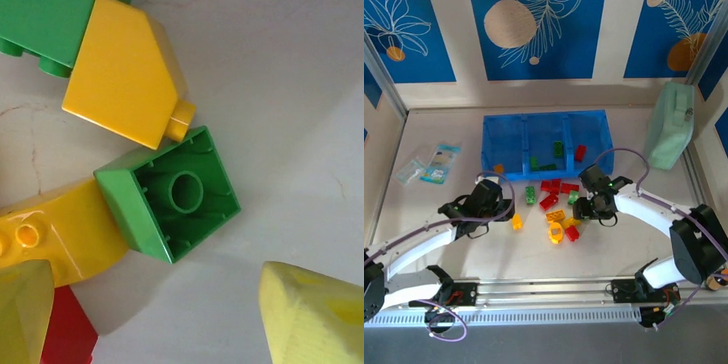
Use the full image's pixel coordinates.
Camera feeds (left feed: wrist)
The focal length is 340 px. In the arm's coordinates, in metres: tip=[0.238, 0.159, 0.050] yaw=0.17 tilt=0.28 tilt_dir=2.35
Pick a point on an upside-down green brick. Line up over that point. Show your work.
Upside-down green brick: pixel (172, 194)
Where the gripper would land: (161, 261)
Offset right in the image ~ 0.001 m
Offset up in the image ~ 0.015 m
Image right, in the arm's axes = (cos(yaw), sin(yaw)) = (cos(0.17), sin(0.17)) = (0.986, 0.169)
Image up, in the arm's axes = (-sin(yaw), cos(yaw)) = (-0.169, 0.986)
Move = offset right * image right + offset up * image up = 0.001 * (0.986, 0.169) + 0.015 * (-0.169, 0.986) = (-0.002, 0.015) m
Target = tip + move = (0.238, 0.159) + (-0.002, 0.015) = (0.236, 0.174) m
Length of the move = sqrt((-0.002)**2 + 0.015**2) = 0.015 m
Lined up already (within 0.02 m)? 0.015 < 0.02, so yes
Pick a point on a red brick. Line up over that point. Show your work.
Red brick: pixel (73, 335)
Where the gripper would land: (161, 261)
Offset right in the image ~ -0.038 m
Offset up in the image ~ -0.047 m
Image right, in the arm's axes = (cos(yaw), sin(yaw)) = (cos(0.17), sin(0.17)) = (0.986, 0.169)
Image up, in the arm's axes = (-sin(yaw), cos(yaw)) = (-0.169, 0.986)
Move = offset right * image right + offset up * image up = -0.038 * (0.986, 0.169) + (-0.047) * (-0.169, 0.986) = (-0.030, -0.053) m
Target = tip + move = (0.238, 0.159) + (-0.030, -0.053) = (0.208, 0.106) m
Length of the move = sqrt((-0.030)**2 + (-0.053)**2) = 0.061 m
Lined up already (within 0.02 m)? 0.061 >= 0.02, so no
